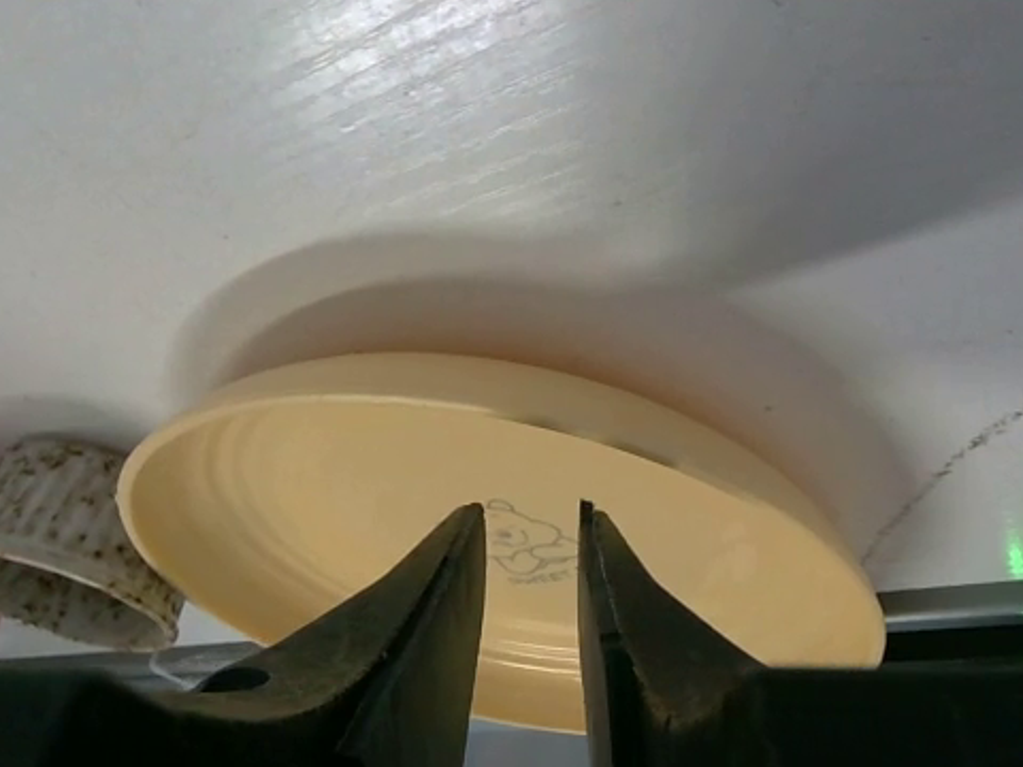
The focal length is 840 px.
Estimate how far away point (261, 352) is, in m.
0.193
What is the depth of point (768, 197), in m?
0.134
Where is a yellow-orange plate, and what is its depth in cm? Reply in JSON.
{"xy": [286, 493], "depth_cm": 24.5}
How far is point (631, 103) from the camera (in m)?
0.124
